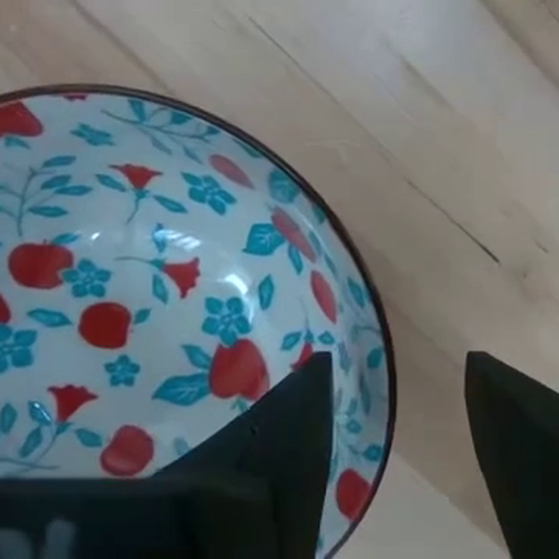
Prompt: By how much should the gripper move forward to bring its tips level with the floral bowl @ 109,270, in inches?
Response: 1.5 inches

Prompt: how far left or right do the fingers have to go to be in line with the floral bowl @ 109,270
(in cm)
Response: Left by 7.9 centimetres

